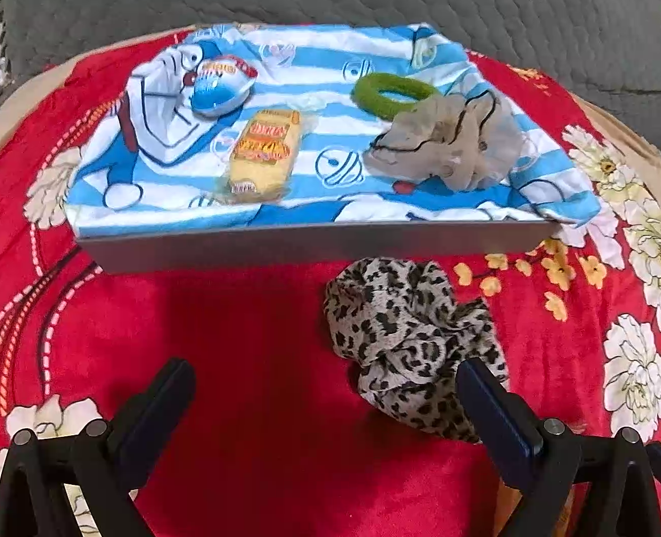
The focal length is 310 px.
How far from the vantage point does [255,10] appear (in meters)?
0.380

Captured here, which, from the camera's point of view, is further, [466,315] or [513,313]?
[513,313]

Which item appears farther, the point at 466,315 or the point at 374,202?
the point at 374,202

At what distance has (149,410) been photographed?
72 millimetres

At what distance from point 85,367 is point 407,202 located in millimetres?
213

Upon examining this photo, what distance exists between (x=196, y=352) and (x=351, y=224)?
10.1 cm

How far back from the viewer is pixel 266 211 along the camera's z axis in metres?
0.152

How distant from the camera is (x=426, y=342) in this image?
0.390ft

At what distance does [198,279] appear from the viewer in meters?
0.164

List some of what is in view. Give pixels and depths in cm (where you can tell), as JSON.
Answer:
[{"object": "blue-white egg-shaped toy", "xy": [221, 85], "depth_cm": 20.5}, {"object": "leopard-print scrunchie", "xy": [409, 342], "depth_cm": 11.7}, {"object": "grey tray", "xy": [312, 249], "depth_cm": 16.3}, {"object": "beige scrunchie", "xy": [454, 145], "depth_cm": 17.2}, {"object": "green hair ring", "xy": [391, 92]}]

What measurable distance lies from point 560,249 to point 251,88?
301mm

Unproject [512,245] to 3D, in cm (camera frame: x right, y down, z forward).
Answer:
(12.3, -1.5, 18.6)

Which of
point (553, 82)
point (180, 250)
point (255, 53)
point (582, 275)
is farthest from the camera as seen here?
point (553, 82)

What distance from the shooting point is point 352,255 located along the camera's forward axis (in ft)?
0.565

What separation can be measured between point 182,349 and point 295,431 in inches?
2.74

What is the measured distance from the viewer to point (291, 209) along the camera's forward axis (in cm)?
15.3

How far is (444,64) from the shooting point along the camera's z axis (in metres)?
0.249

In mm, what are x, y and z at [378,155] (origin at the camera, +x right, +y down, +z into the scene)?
(32, -76, 199)
